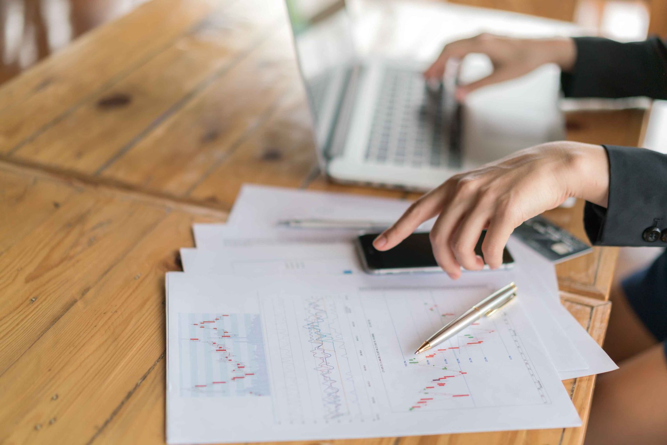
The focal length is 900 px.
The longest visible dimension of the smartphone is 13 cm.
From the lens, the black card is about 82 cm away.
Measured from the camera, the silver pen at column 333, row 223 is 82 cm away.
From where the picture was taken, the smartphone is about 78 cm away.
